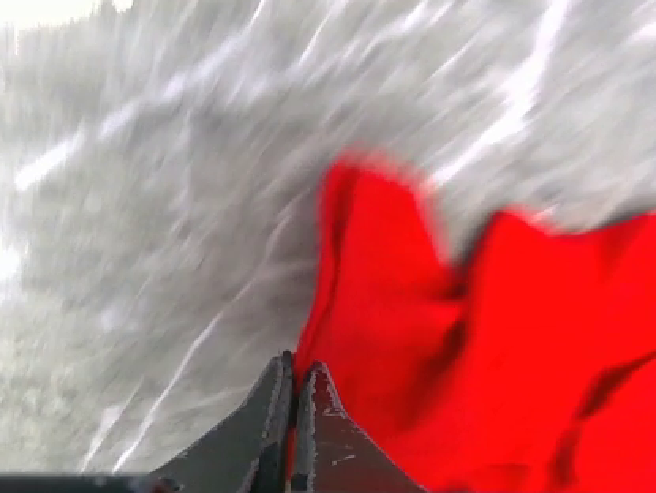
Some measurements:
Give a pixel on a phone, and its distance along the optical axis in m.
No phone in view, so I can't say.

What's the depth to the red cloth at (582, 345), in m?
Close to 0.265 m.

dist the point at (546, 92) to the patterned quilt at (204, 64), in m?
This photo doesn't show any patterned quilt.

